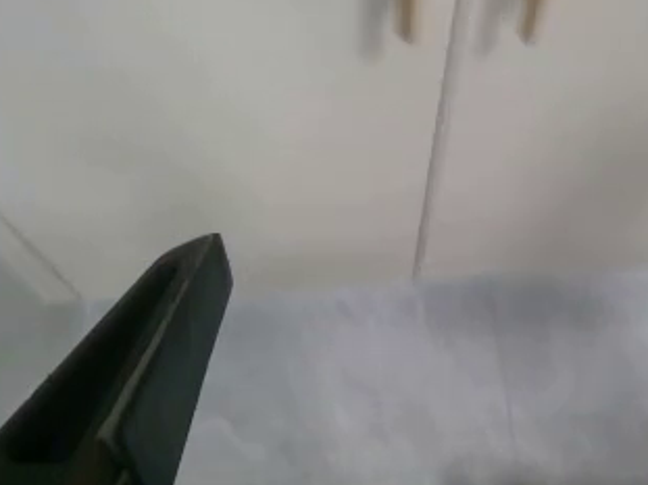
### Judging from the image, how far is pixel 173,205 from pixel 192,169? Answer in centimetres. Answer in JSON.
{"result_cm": 6.2}

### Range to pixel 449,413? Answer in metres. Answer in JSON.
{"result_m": 0.893}

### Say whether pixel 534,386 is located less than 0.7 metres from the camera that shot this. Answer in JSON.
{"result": false}

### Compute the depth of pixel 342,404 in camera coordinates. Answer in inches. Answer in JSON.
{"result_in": 35.6}

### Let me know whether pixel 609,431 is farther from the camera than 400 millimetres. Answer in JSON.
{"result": true}

